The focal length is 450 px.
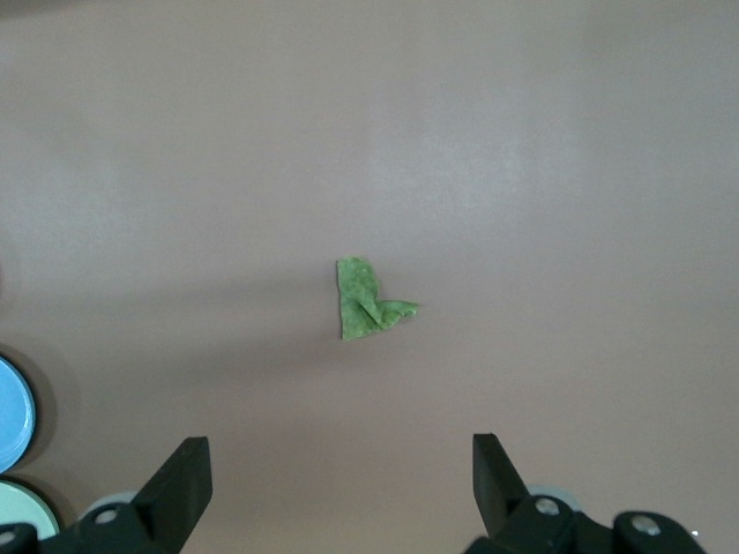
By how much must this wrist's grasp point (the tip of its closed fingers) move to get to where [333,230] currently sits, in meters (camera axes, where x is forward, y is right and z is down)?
(0.436, -0.041, -0.125)

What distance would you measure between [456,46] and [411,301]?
0.335m

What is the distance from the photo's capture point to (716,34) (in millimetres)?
554

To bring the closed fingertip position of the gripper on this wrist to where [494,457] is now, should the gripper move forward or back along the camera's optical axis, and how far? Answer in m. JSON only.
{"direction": "back", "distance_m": 0.035}

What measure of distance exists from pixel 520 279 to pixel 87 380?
0.626 m

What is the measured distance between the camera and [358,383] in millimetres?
624

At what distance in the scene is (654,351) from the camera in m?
0.606

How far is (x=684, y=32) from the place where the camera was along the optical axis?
555mm

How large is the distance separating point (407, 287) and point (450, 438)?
0.224m

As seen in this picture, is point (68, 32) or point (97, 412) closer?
point (68, 32)

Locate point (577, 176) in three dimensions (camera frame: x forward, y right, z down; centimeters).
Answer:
(58.1, 26.9, -13.5)

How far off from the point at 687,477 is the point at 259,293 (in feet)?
2.150

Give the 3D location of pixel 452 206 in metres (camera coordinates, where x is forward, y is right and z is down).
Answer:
(0.591, 0.106, -0.096)

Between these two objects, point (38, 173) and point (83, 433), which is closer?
point (38, 173)

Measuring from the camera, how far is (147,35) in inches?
22.71

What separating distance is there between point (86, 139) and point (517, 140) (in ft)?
1.885

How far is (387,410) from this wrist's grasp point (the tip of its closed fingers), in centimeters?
48.2

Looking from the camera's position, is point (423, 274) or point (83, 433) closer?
point (423, 274)

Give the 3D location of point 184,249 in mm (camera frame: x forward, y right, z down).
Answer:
(609, -257, -40)

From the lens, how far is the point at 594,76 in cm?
56.5

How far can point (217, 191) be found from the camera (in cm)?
59.9

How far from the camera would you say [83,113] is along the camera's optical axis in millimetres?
592

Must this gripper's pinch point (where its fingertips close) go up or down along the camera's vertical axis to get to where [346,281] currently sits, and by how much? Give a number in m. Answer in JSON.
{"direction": "up", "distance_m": 0.057}

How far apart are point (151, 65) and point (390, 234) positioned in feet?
1.264

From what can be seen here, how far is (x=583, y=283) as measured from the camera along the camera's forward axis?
59.8 cm
